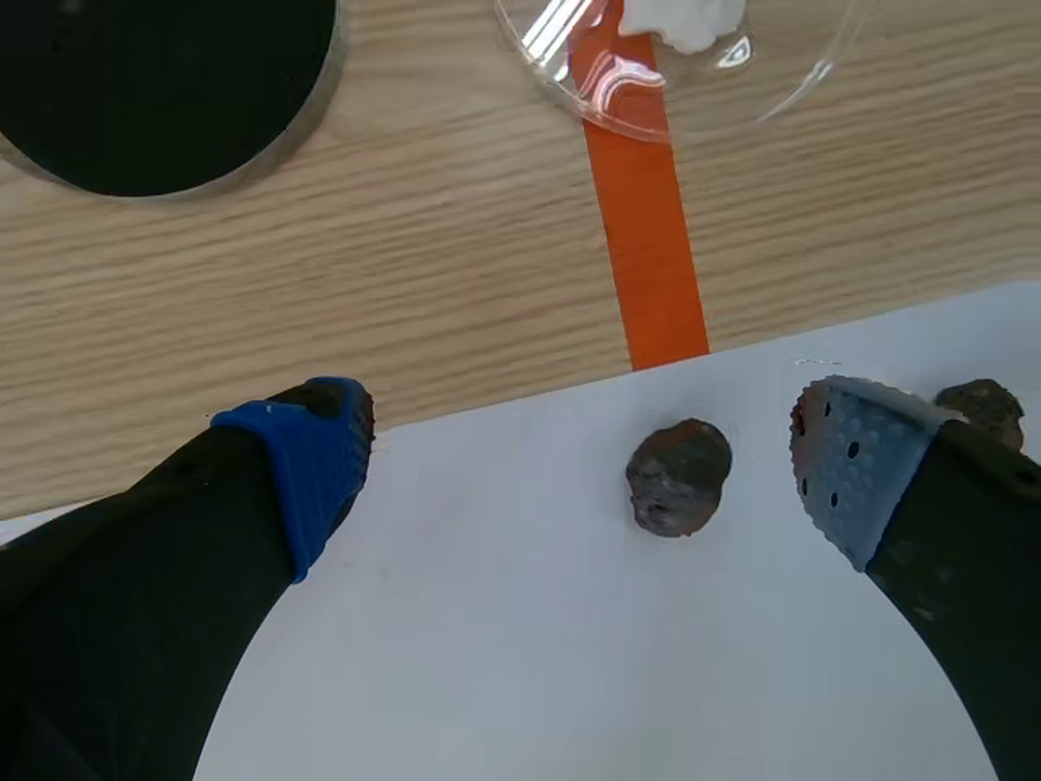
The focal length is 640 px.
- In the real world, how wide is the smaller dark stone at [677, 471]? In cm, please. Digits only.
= 2.3
